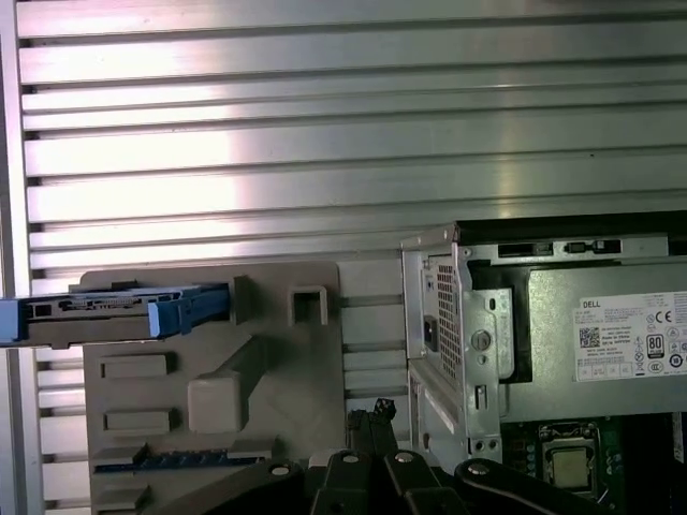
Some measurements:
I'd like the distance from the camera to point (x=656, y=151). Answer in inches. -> 14.7 inches.
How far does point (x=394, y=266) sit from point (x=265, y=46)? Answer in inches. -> 8.7 inches.
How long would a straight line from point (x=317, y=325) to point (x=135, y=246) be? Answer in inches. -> 6.7 inches.
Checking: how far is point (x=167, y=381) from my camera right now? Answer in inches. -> 14.0 inches.
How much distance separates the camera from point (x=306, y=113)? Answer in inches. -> 14.4 inches.
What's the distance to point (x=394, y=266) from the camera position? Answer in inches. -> 14.5 inches.
